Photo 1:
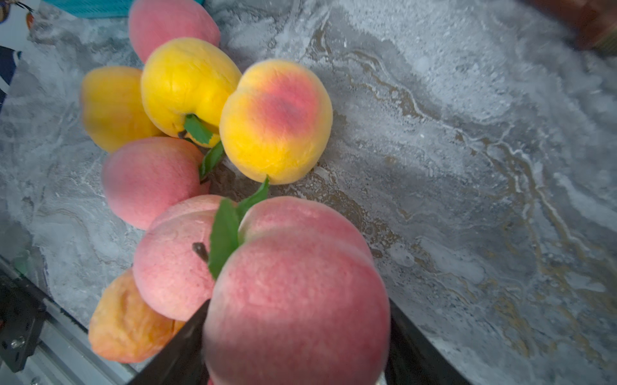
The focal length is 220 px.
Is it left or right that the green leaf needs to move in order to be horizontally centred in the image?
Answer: Right
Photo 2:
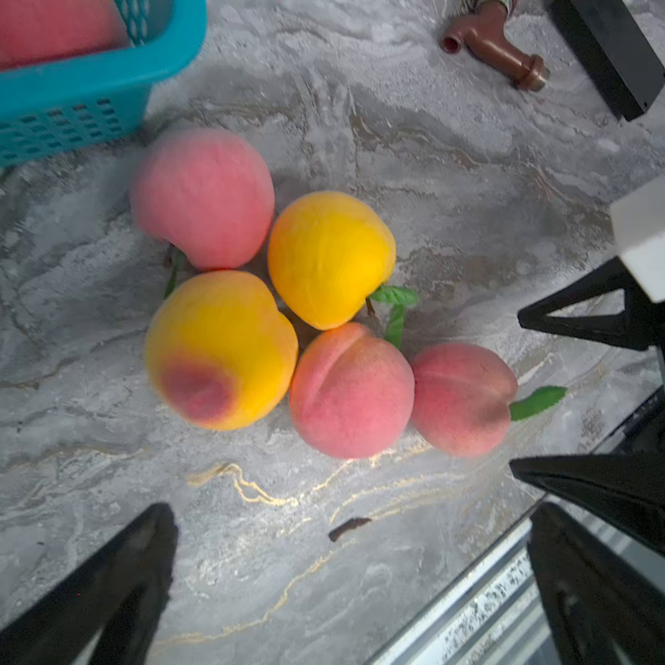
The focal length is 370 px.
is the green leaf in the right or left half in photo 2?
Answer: Right
